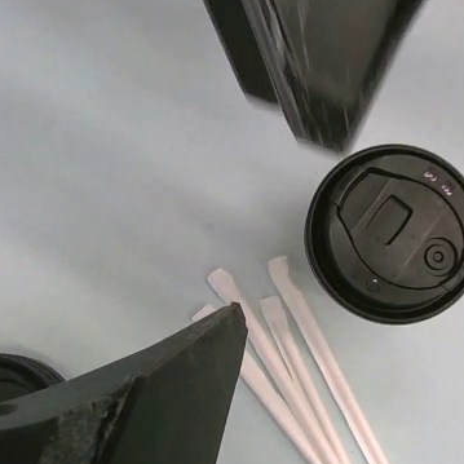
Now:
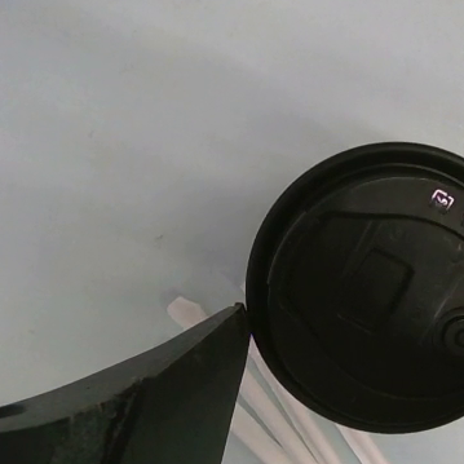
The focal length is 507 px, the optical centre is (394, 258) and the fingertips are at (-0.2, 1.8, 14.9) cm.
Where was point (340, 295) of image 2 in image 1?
[366, 221]
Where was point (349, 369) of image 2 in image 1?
[369, 268]
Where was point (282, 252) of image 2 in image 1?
[341, 186]
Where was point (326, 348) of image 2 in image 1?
[355, 253]
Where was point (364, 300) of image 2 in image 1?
[381, 226]
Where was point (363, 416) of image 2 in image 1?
[376, 303]
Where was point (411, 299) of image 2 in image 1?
[409, 228]
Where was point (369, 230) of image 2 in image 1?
[389, 183]
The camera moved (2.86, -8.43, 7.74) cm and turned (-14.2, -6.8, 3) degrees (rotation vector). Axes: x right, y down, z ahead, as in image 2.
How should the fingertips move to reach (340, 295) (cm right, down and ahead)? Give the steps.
Same point in image 1: (366, 221)
Lens distortion: small
Without the rotation = (366, 221) rotated by (14.2, 6.8, -3) degrees = (421, 89)
Shift in y = 89 - 295 = -206 px
Pixels from centre = 89 - 258 = -169 px
Depth = (focal length · move down - pixels from centre · move ahead) / shift = (507 · (-8.43) - (-169) · 7.74) / (-206) = (-4274.01 - (-1308.06)) / (-206) = -2965.95 / (-206) = 14.4 cm
Right of the camera = (x - centre x) · depth / focal length = (340 - 394) · 14.4 / 507 = -1.5 cm
Down from the camera = (y - centre y) · depth / focal length = (295 - 258) · 14.4 / 507 = 1.1 cm
From the fingertips = (right, down, depth) - fingertips = (-1.5, 1.1, 14.4) - (-0.2, 1.8, 14.9) = (-1.3, -0.7, -0.5) cm
Would the fingertips close on that exact spot? yes
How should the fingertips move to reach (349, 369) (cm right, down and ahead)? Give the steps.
Same point in image 1: (369, 268)
Lens distortion: small
Without the rotation = (369, 268) rotated by (14.2, 6.8, -3) degrees = (427, 140)
Shift in y = 140 - 369 = -229 px
Pixels from centre = 140 - 258 = -118 px
Depth = (focal length · move down - pixels from centre · move ahead) / shift = (507 · (-8.43) - (-118) · 7.74) / (-229) = (-4274.01 - (-913.32)) / (-229) = -3360.69 / (-229) = 14.7 cm
Right of the camera = (x - centre x) · depth / focal length = (349 - 394) · 14.7 / 507 = -1.3 cm
Down from the camera = (y - centre y) · depth / focal length = (369 - 258) · 14.7 / 507 = 3.2 cm
From the fingertips = (right, down, depth) - fingertips = (-1.3, 3.2, 14.7) - (-0.2, 1.8, 14.9) = (-1.1, 1.4, -0.2) cm
Would the fingertips close on that exact spot? yes
